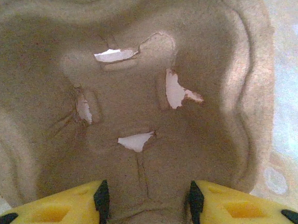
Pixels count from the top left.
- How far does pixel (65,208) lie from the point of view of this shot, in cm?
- 7 centimeters.
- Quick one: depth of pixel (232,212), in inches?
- 3 inches.
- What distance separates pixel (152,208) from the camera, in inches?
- 4 inches.
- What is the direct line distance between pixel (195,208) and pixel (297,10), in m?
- 0.18 meters.
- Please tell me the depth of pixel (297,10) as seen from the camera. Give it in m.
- 0.17 meters.
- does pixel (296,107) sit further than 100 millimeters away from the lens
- Yep.
